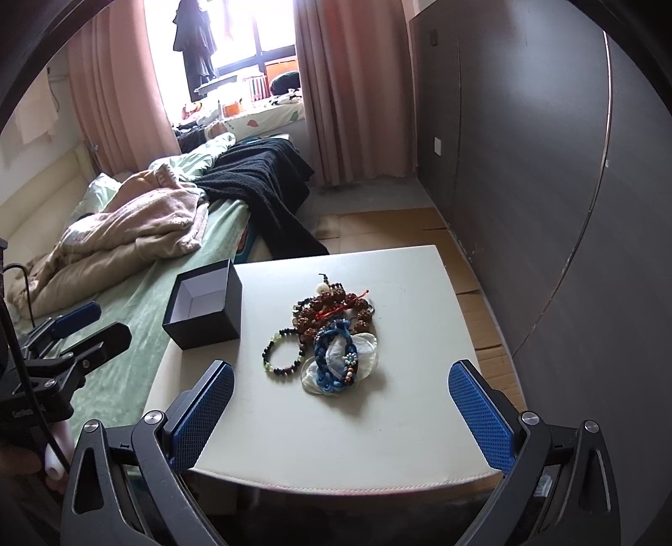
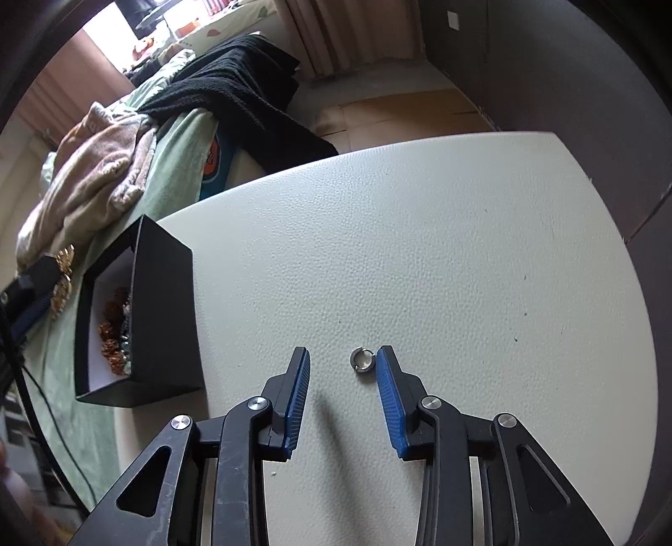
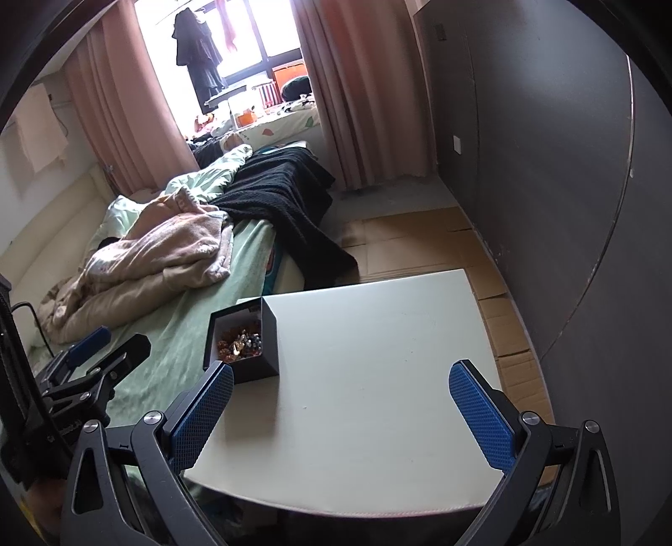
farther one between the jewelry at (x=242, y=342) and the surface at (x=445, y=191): The surface at (x=445, y=191).
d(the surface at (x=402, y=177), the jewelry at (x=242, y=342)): 1593 millimetres.
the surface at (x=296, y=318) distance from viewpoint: 427 millimetres.
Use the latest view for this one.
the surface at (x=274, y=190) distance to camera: 853 millimetres.
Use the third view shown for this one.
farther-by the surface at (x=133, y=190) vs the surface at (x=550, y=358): 1014 millimetres.
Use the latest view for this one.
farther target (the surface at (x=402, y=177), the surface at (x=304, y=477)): The surface at (x=402, y=177).
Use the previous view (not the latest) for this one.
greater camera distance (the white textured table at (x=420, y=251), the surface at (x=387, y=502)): The white textured table at (x=420, y=251).
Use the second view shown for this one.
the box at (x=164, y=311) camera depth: 131 millimetres.
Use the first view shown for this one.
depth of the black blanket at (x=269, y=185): 867 millimetres.
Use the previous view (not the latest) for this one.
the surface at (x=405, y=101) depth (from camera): 838 millimetres.
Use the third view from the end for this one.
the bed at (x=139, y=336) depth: 351 millimetres.
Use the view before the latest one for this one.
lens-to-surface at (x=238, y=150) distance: 519 millimetres.
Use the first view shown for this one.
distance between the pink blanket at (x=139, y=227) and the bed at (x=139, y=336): 317 millimetres.
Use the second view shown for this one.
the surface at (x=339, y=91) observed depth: 980 millimetres.
